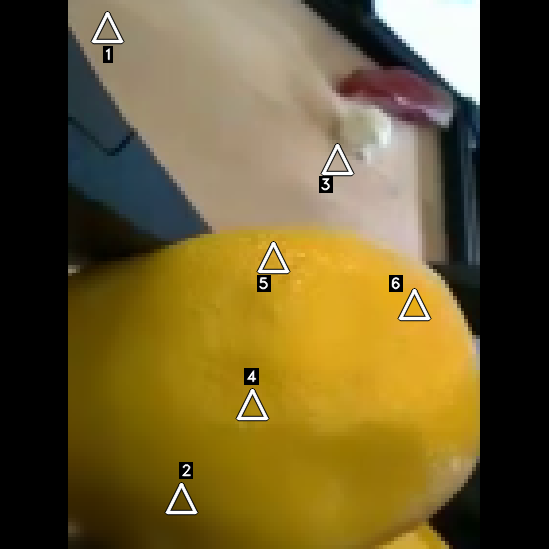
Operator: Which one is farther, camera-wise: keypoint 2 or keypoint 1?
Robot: Keypoint 1.
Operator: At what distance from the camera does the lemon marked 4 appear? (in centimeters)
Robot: ~7.7 centimeters.
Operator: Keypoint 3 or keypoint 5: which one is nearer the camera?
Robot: Keypoint 5.
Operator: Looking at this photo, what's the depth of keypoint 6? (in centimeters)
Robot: ~8.7 centimeters.
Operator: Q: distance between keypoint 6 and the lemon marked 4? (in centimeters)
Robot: ~2.5 centimeters.
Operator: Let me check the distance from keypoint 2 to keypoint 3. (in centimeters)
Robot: ~44.1 centimeters.
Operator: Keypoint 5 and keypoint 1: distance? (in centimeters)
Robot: ~32.6 centimeters.
